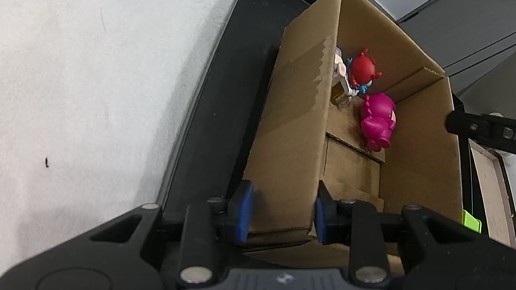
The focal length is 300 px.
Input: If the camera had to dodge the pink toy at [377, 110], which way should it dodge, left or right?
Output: left
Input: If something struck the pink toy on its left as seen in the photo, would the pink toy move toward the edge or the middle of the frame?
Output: the edge
